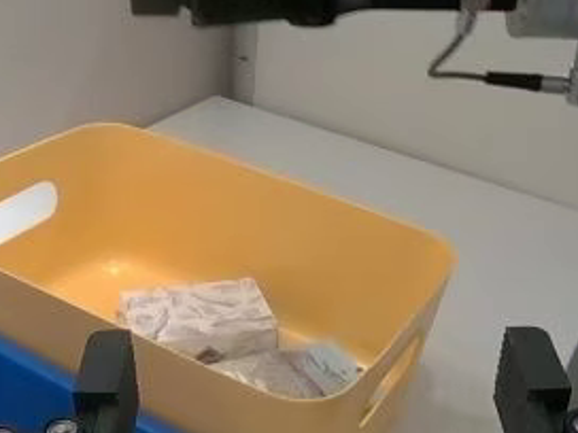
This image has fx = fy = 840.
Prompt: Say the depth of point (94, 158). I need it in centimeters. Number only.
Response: 63.5

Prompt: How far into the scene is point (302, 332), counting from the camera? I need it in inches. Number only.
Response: 25.1

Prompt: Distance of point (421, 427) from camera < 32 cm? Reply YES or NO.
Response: NO

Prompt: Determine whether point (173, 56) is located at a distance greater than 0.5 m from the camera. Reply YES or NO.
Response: YES

